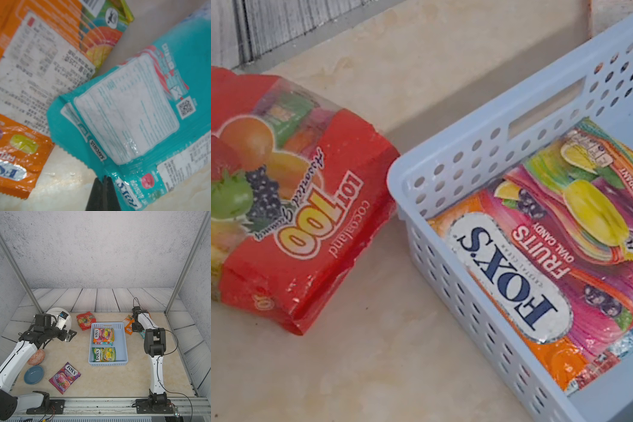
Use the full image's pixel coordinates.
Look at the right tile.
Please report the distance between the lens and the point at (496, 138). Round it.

approx. 37 cm

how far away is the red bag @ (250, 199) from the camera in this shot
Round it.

approx. 36 cm

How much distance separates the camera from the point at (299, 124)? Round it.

approx. 38 cm

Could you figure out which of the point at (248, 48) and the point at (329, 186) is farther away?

the point at (248, 48)

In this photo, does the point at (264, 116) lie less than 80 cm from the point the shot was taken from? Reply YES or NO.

YES

